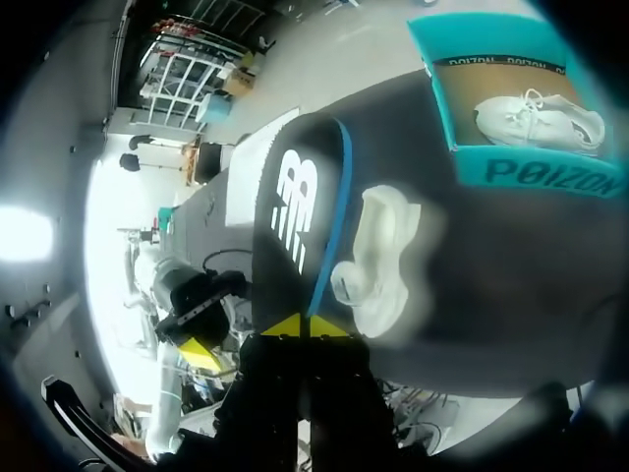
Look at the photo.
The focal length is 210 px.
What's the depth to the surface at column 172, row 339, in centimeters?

Roughly 18.5 centimeters

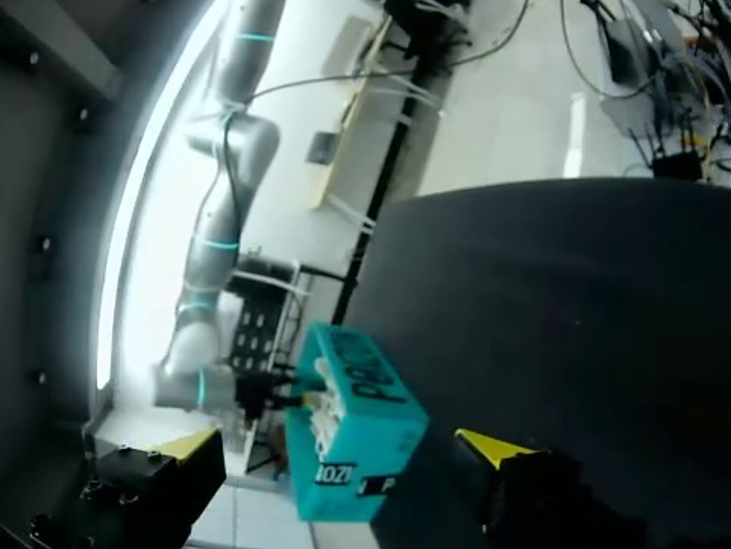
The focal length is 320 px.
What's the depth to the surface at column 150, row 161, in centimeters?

Roughly 258.9 centimeters

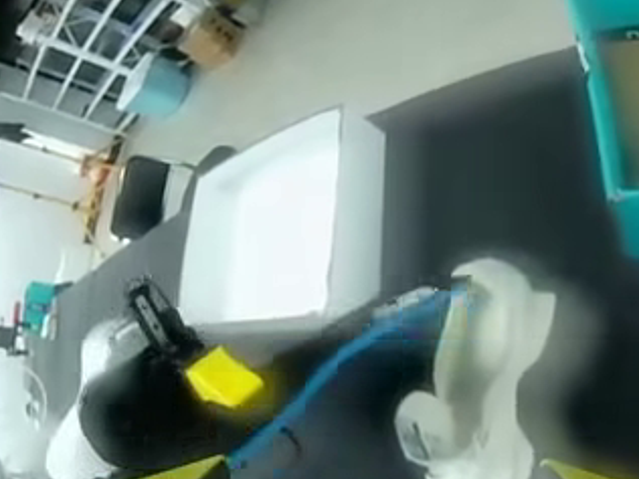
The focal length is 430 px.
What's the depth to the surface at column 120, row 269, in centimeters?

Roughly 135.9 centimeters

